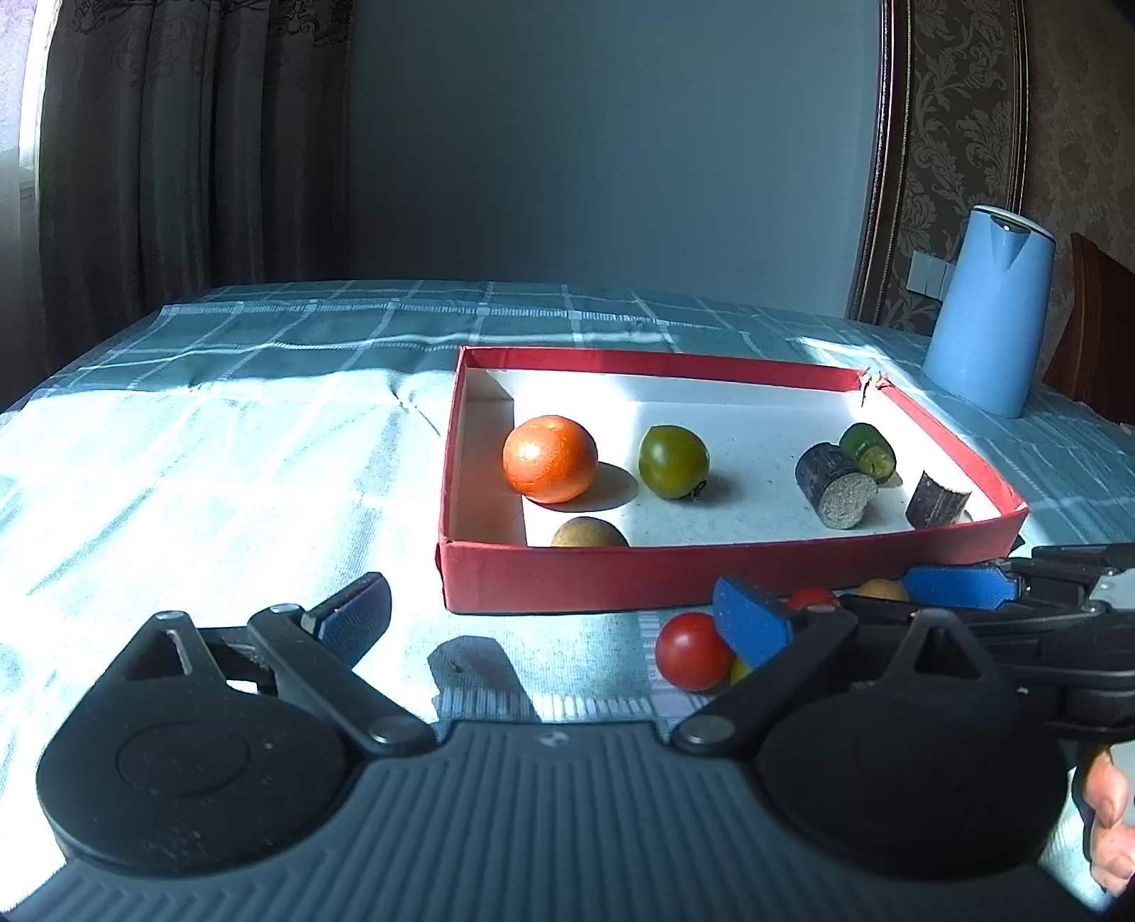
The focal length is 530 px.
1. If a laser pointer held at the blue jug put its dot on the orange at (550, 456), in which direction across the image was it shining, left or right?
left
2. Which of the orange at (550, 456) or the blue jug could be slid right, as the camera sees it, without getting any closer to the other?
the blue jug
3. Would a person facing the camera need to reach to their right to get the red-edged box at (754, 414)?
no
4. In a depth visualization where nearer surfaces are drawn brighter, which would appear brighter, the orange at (550, 456) or the blue jug?
the orange
5. Ignoring the half of the frame that the part of the red-edged box at (754, 414) is in, which half remains to look at, right or left?
left
